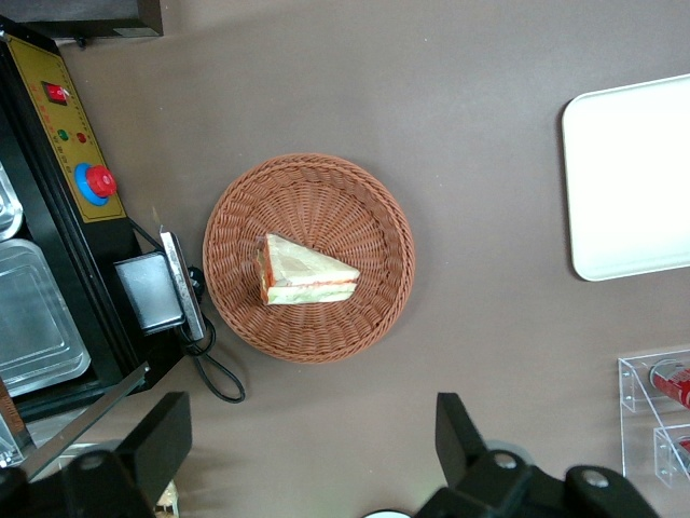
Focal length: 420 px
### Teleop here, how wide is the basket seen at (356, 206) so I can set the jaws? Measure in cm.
29.0 cm

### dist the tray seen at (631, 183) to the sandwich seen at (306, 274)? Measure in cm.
47.4 cm

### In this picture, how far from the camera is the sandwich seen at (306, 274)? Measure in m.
0.533 m

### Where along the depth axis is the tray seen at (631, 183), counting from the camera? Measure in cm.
58.8 cm

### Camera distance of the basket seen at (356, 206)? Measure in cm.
59.3 cm

